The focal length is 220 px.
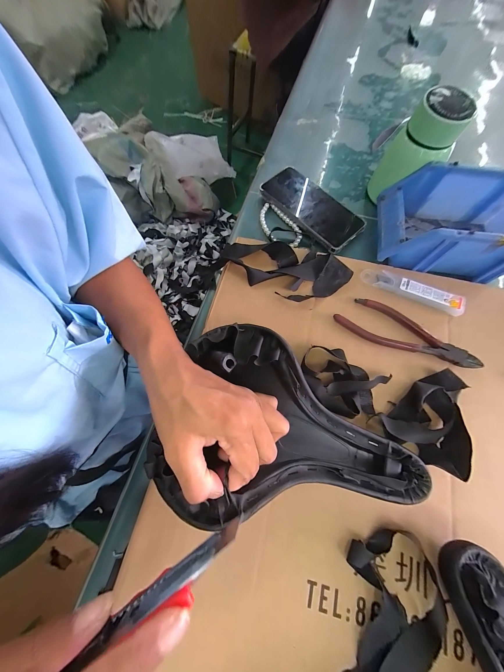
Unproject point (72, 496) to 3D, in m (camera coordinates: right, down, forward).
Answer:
(-0.263, 0.235, 0.316)

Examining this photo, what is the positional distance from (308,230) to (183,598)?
1.259 feet

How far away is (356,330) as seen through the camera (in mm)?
269

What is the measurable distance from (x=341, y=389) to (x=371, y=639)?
20.4cm

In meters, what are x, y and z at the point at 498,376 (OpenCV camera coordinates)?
(0.297, 0.049, 0.260)

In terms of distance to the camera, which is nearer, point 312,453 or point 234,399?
point 234,399

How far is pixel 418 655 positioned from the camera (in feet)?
0.59

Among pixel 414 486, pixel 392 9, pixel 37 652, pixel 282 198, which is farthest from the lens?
pixel 392 9

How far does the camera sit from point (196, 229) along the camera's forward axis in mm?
1176

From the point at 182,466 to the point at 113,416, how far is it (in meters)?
0.16

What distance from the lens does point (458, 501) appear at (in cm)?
21.8

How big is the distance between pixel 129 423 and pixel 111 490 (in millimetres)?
112

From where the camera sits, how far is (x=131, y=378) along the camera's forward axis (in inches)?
13.89

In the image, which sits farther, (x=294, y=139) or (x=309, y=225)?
(x=294, y=139)

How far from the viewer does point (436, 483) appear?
0.725 ft

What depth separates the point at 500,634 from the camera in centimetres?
15.1

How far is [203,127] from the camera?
187.8cm

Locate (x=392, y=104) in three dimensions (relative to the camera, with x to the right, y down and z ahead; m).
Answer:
(0.316, -0.518, 0.485)

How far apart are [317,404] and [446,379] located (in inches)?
6.33

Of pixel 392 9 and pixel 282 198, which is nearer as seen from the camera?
pixel 282 198

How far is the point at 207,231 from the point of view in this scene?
1.24 meters

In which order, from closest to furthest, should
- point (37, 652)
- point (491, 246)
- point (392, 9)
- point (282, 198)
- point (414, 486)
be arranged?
point (37, 652) < point (414, 486) < point (491, 246) < point (282, 198) < point (392, 9)

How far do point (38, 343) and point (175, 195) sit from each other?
1.20 metres
